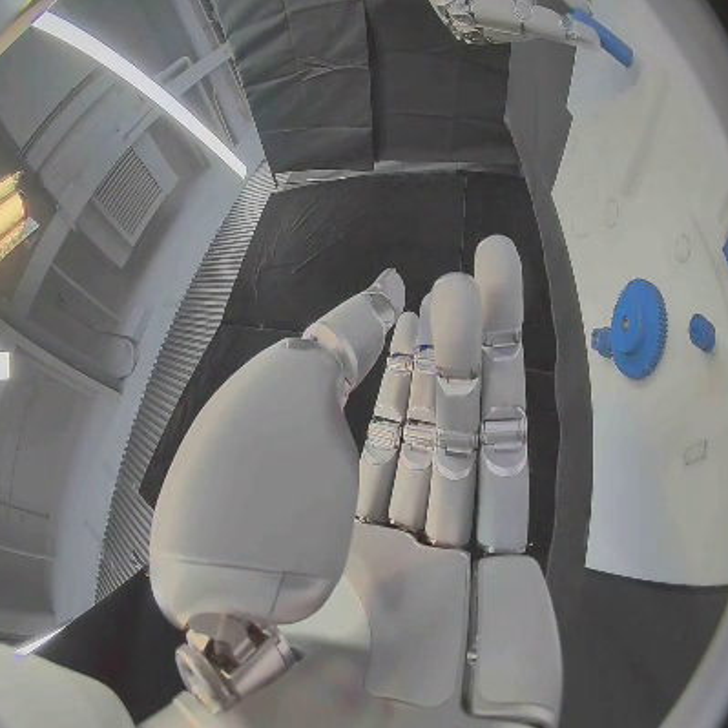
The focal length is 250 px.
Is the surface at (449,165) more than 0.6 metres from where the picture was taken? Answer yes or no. Yes.
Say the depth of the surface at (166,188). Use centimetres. 130.6 centimetres.
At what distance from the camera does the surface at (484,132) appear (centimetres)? 87.0 centimetres.
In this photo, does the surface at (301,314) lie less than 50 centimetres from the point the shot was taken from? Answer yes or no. No.
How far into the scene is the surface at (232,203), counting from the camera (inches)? 56.8 inches.
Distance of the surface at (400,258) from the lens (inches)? 35.1 inches.
